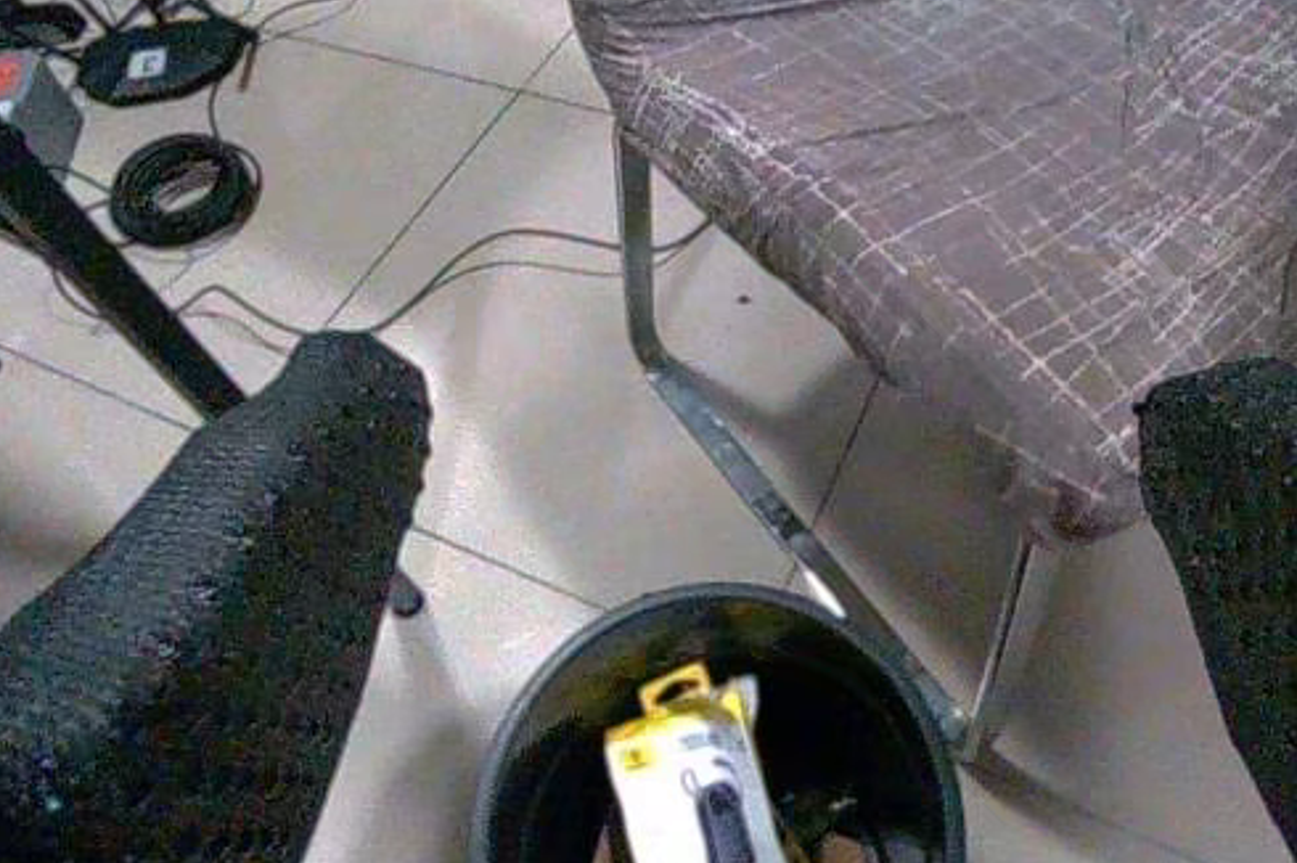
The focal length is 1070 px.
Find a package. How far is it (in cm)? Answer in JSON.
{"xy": [692, 816], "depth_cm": 63.2}
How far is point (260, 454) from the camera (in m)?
0.079
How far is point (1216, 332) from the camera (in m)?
0.483
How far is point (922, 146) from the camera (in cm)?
57.3
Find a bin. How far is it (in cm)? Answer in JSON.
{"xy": [522, 774], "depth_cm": 58.8}
